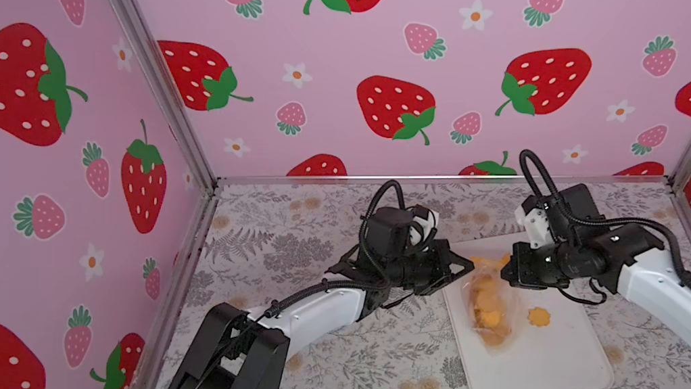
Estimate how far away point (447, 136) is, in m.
1.182
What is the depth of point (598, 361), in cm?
93.2
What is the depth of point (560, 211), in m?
0.655
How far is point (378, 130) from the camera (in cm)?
116.7
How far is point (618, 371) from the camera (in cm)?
92.4
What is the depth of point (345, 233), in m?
1.138
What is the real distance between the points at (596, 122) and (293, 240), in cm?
75.6
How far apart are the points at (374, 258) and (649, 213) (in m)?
0.766
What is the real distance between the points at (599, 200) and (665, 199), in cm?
16.6
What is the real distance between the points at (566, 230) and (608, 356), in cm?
39.2
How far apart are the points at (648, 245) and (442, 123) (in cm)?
66.2
